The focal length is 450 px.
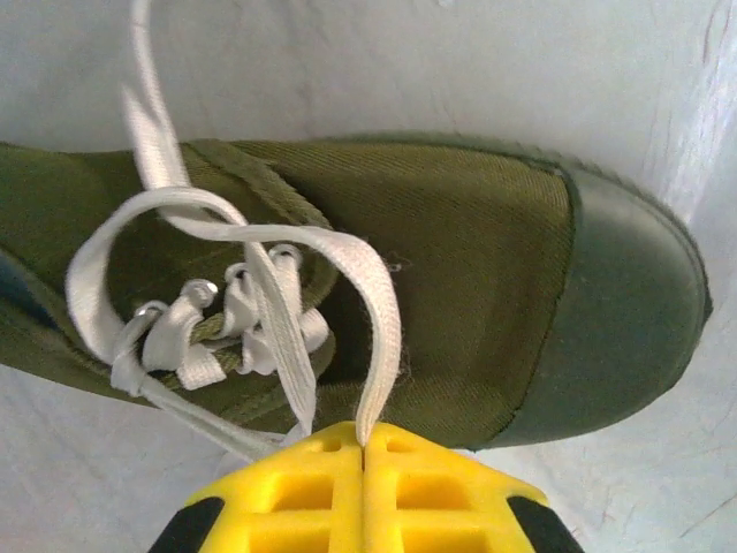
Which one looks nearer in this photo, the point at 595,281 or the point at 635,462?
the point at 595,281

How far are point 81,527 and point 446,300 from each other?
10.95 inches

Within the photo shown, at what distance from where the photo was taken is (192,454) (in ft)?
0.72

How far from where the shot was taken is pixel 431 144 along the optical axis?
0.14 m

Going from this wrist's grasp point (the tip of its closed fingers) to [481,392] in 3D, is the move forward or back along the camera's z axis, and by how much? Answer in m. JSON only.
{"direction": "forward", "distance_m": 0.033}

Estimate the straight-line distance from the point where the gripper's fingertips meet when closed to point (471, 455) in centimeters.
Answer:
10.4

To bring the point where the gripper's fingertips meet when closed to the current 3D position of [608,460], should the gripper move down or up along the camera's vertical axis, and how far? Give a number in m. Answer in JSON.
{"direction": "down", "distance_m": 0.034}

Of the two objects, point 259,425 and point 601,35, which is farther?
point 259,425

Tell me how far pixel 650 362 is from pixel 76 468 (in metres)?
0.28

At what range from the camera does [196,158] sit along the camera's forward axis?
0.360ft

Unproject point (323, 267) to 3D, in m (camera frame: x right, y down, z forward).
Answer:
(-0.010, -0.003, 0.115)

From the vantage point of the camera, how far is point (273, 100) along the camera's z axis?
0.14 metres

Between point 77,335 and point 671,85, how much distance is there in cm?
17.9

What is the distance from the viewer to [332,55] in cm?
13.6

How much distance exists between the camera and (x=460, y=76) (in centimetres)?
13.1

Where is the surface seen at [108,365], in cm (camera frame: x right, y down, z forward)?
(-7.6, 2.6, 13.4)

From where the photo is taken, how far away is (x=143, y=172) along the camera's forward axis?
0.11 meters

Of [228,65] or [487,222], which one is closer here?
[487,222]

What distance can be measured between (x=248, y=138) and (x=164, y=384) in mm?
83

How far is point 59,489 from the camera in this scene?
0.26 m

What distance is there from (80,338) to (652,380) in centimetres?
15.8

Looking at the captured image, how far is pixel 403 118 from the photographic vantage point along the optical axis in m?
0.14

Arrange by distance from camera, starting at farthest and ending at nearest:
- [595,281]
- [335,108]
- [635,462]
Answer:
[635,462], [335,108], [595,281]

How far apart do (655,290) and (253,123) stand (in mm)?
127

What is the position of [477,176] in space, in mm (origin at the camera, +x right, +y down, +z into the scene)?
(27, -24, 106)

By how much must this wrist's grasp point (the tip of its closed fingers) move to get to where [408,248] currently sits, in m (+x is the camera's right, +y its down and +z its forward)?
(0.011, -0.043, 0.022)

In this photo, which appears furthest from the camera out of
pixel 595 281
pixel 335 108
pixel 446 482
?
pixel 335 108
